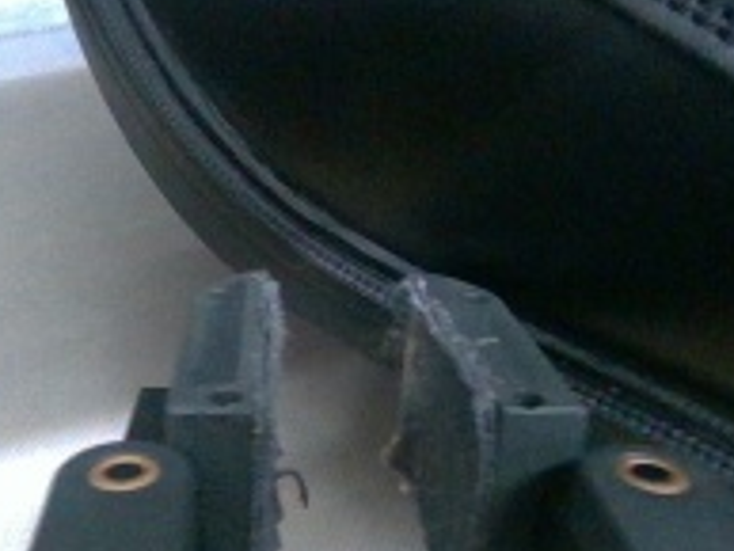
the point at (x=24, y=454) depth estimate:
15.7 cm
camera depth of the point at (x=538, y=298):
10.3 cm
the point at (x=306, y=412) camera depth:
17.5 cm
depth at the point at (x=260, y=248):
11.8 cm
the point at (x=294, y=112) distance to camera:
11.3 cm
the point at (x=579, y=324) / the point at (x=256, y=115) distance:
5.2 cm
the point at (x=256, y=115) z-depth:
11.7 cm
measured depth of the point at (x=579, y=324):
10.2 cm
